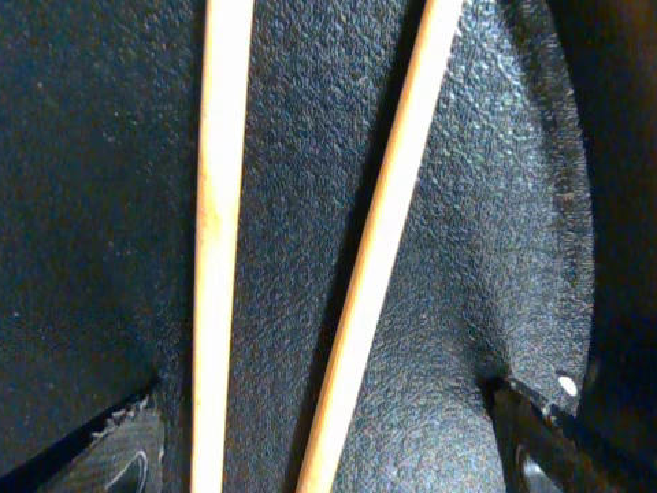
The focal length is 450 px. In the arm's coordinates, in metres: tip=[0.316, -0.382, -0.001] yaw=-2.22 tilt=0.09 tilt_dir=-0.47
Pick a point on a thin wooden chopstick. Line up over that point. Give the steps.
Thin wooden chopstick: pixel (389, 211)
Spot straight below the gripper: (329, 404)
Error right in the image: about 0.010 m
Error up in the image: about 0.044 m
Image right, in the arm's axes = (cos(yaw), sin(yaw)) = (cos(-2.22), sin(-2.22)) = (-0.605, -0.797)
Image up, in the arm's axes = (-sin(yaw), cos(yaw)) = (0.797, -0.605)
Move = error right * image right + error up * image up = 0.010 * (-0.605, -0.797) + 0.044 * (0.797, -0.605) = (0.029, -0.035) m
Goal = tip + move = (0.316, -0.382) + (0.029, -0.035) = (0.345, -0.417) m
Distance to move = sqrt(0.029^2 + (-0.035)^2) = 0.045 m
Lined up before the move (within 0.02 m)? 0.045 >= 0.02, so no
